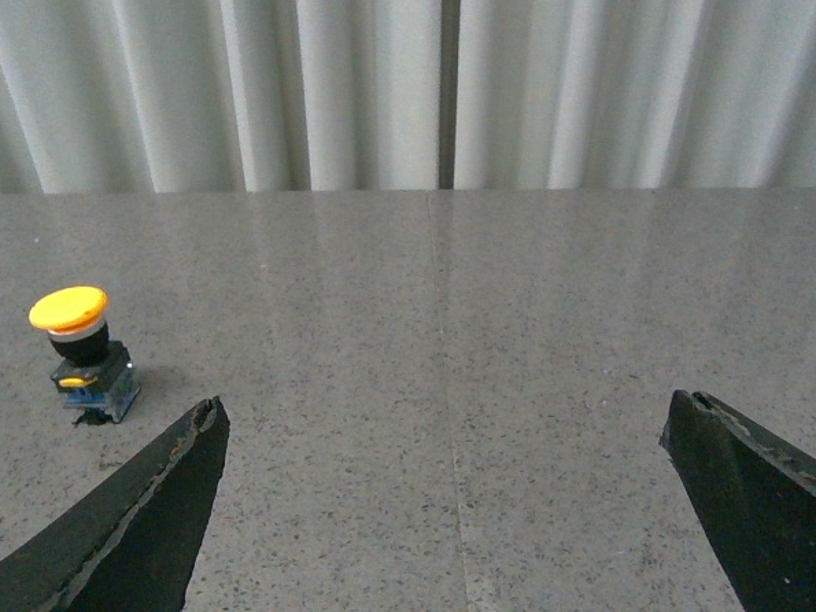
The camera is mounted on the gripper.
distance from fingertips to the yellow cap located at (72,309)? Answer: around 262 mm
